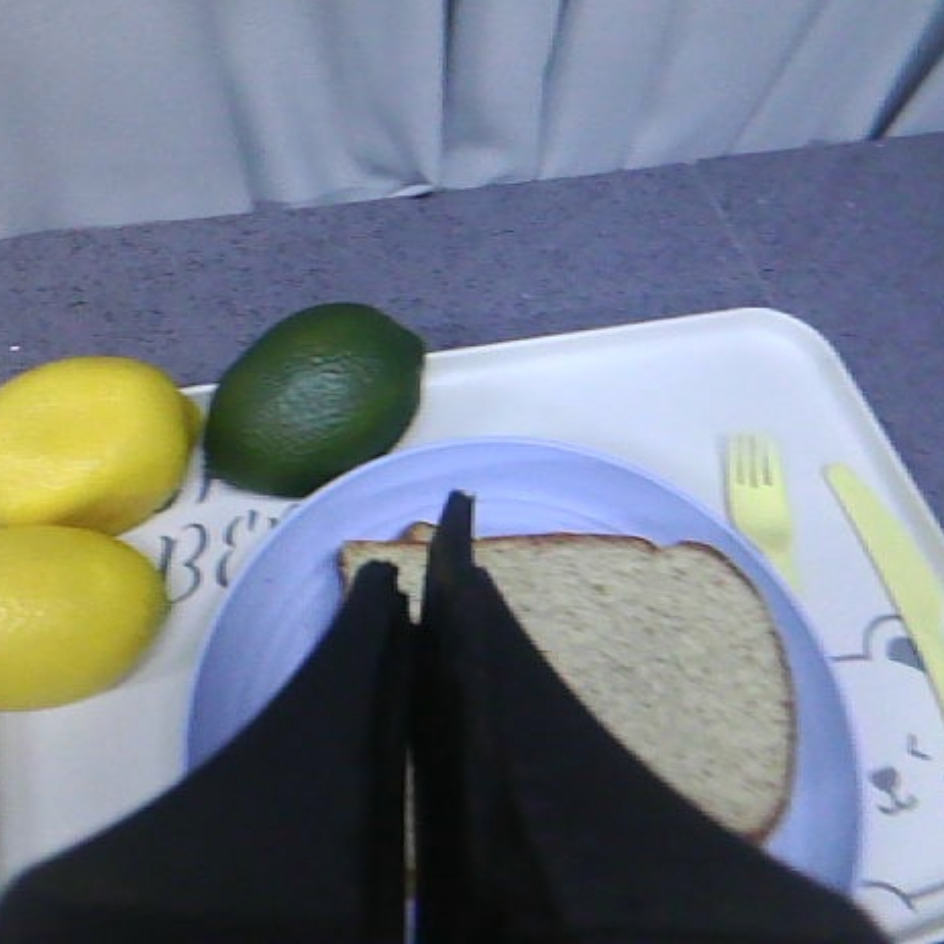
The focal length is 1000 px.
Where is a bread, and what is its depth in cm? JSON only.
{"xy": [661, 637], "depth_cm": 31.4}
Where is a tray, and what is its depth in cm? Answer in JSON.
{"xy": [651, 394], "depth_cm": 45.5}
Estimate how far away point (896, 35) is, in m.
0.520
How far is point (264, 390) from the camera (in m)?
0.356
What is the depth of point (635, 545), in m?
0.337
